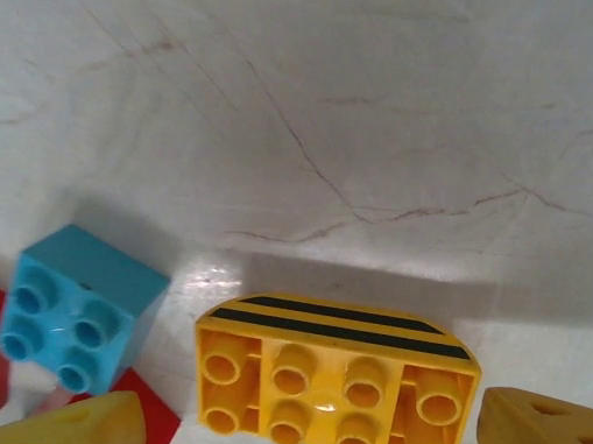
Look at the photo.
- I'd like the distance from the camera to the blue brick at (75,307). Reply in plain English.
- The blue brick at (75,307) lies at roughly 0.109 meters from the camera.
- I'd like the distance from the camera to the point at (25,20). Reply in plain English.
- The point at (25,20) lies at roughly 0.106 meters from the camera.
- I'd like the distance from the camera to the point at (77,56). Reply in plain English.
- The point at (77,56) lies at roughly 0.106 meters from the camera.
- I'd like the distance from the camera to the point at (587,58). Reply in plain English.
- The point at (587,58) lies at roughly 0.086 meters from the camera.
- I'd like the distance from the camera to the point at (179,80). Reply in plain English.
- The point at (179,80) lies at roughly 0.103 meters from the camera.
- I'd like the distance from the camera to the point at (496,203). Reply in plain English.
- The point at (496,203) lies at roughly 0.099 meters from the camera.
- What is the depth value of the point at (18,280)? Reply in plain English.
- The point at (18,280) lies at roughly 0.109 meters from the camera.
